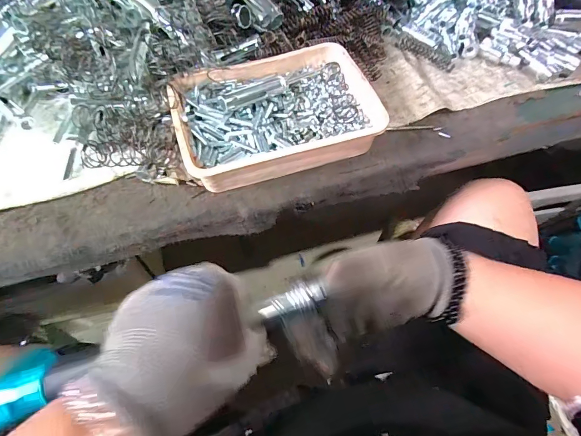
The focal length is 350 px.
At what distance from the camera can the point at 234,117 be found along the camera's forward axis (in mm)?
364

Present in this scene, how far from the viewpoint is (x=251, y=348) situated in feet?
0.775

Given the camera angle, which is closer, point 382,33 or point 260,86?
point 260,86

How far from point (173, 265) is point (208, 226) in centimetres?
63.5

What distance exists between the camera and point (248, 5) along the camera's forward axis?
382mm

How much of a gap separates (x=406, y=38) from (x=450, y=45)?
0.184 feet

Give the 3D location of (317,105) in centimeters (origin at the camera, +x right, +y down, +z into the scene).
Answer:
(2.9, -12.3, 38.7)

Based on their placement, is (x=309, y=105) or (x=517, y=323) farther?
(x=309, y=105)

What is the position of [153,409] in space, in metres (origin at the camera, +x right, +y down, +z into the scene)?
(-0.071, 0.099, 0.183)

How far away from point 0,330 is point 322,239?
29.10 inches

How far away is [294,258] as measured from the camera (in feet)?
3.175

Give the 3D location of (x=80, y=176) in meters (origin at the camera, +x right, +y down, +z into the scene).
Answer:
(-0.209, -0.042, 0.353)

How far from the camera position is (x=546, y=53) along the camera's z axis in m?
0.443

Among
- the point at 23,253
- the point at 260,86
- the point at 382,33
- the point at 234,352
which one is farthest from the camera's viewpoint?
the point at 382,33

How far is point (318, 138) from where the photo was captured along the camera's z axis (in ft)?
1.181

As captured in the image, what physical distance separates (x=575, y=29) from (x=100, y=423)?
652mm

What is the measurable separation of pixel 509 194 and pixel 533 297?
20.4cm

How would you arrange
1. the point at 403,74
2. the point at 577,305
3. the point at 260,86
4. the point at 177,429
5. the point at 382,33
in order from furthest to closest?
the point at 382,33 → the point at 403,74 → the point at 260,86 → the point at 577,305 → the point at 177,429

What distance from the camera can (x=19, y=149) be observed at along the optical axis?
374mm

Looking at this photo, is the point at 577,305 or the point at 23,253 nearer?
the point at 577,305

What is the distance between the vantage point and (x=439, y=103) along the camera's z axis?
39.9cm

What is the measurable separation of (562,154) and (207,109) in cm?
91.6

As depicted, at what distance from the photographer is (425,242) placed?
294 millimetres
